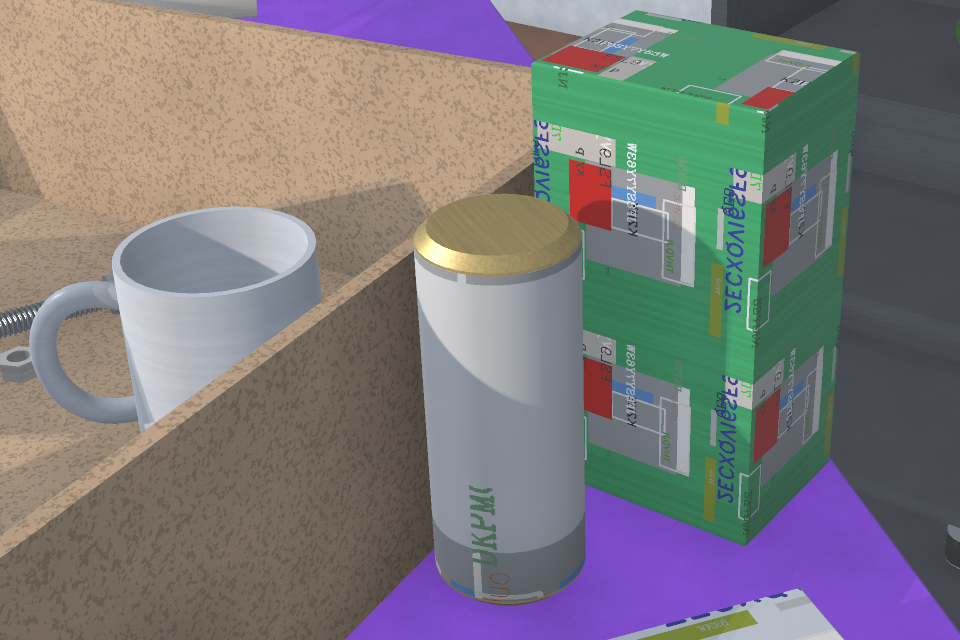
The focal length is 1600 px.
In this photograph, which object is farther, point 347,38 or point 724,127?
point 347,38

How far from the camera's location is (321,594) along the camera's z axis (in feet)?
1.695

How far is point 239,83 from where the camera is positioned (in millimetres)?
746

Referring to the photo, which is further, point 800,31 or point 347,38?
point 800,31

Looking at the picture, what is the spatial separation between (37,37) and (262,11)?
13.67 inches

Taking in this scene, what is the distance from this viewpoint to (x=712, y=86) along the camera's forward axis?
1.680 feet

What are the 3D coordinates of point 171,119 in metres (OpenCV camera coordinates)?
(-0.150, -0.098, 0.779)

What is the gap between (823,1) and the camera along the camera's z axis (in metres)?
1.714

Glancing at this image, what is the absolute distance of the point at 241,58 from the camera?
0.738 m

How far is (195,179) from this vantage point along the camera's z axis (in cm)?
78.9

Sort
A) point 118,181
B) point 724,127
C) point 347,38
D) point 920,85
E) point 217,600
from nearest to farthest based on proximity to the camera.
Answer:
point 217,600
point 724,127
point 347,38
point 118,181
point 920,85

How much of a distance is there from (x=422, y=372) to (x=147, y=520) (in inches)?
4.93

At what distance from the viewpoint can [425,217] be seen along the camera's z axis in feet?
2.371

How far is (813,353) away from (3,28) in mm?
462

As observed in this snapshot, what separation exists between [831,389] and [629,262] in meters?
0.103

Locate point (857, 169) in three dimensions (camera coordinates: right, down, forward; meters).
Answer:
(0.439, -0.175, 1.862)

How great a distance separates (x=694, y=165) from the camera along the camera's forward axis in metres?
0.515
